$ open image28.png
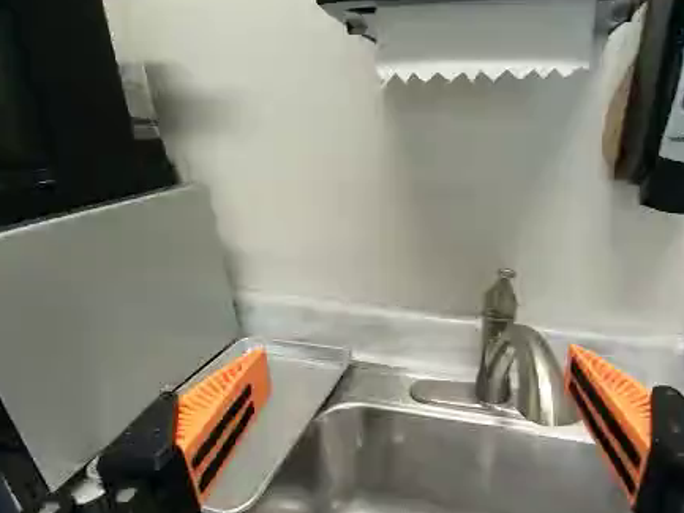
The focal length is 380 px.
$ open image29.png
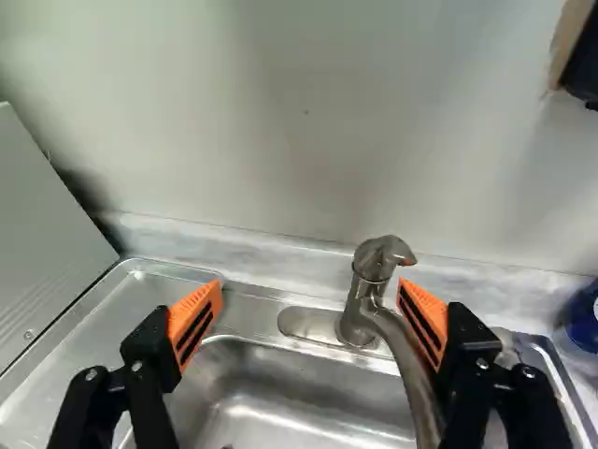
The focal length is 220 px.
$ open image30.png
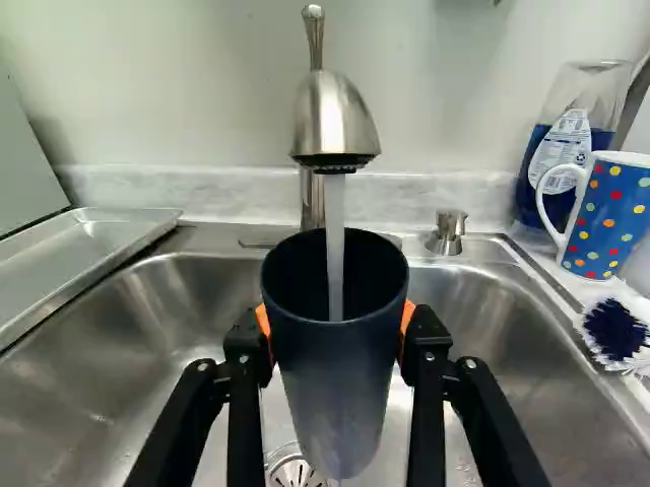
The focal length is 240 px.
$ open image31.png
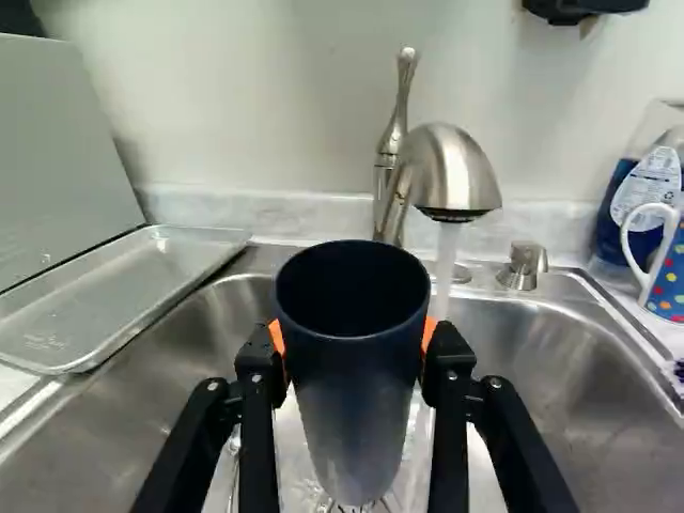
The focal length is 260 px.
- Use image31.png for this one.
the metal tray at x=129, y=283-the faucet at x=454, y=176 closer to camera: The faucet.
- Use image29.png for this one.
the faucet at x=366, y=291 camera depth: 263 mm.
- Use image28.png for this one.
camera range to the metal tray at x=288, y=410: 591 mm.
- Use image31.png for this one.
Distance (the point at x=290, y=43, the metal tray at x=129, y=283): 427 mm.
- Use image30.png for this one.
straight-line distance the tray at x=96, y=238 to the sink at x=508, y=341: 626 mm.
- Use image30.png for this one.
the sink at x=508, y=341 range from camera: 285 mm.
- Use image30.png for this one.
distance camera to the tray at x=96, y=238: 399 mm.
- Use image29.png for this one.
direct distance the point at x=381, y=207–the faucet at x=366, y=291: 130 mm.
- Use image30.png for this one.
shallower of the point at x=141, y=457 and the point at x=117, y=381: The point at x=141, y=457.
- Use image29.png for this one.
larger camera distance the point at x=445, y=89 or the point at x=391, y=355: The point at x=391, y=355.
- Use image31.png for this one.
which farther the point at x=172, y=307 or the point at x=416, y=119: The point at x=416, y=119.
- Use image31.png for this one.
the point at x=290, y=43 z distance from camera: 370 mm.
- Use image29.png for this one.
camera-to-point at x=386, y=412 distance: 371 mm.
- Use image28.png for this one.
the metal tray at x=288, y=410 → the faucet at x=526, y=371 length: 384 mm.
